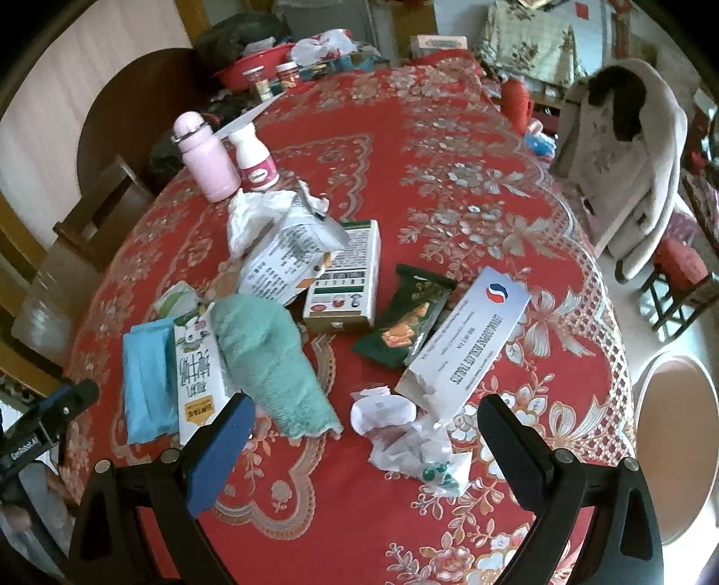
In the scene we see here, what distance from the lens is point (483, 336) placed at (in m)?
0.181

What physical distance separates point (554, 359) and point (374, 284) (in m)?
0.160

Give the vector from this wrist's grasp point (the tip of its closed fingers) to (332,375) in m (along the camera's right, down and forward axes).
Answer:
(-0.023, 0.006, 0.079)

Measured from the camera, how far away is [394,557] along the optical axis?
5.22 inches

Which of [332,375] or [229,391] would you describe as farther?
[332,375]

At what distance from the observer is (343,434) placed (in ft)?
0.603

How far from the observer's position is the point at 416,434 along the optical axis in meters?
0.156

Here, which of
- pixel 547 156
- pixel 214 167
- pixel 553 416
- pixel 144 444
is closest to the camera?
pixel 553 416

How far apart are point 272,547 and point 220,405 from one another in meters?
0.116

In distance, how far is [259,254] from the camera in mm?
213

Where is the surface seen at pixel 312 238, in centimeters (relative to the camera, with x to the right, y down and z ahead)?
(-3.7, -6.1, 20.1)

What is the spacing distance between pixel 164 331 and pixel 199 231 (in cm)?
21.3

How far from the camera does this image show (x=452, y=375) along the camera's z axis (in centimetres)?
17.2

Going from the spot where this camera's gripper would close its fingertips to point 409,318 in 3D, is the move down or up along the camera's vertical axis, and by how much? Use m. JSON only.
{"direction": "up", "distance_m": 0.037}

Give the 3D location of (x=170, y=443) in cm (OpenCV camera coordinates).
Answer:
(-18.2, 11.7, 19.8)

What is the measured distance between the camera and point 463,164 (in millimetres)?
325

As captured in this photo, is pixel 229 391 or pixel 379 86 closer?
pixel 229 391

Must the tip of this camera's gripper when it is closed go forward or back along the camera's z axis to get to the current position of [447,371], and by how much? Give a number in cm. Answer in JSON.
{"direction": "forward", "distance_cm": 4.5}

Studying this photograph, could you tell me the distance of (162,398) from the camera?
193mm

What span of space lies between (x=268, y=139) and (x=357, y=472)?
2.153ft

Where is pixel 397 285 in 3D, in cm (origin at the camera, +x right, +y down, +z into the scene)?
(3.1, -3.0, 23.9)

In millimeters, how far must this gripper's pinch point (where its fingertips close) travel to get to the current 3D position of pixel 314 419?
50

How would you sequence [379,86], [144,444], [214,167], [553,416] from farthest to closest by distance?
[379,86]
[214,167]
[144,444]
[553,416]

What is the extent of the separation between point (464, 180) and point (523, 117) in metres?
1.001

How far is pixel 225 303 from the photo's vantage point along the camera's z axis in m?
0.194

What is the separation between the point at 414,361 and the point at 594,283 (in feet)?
0.676
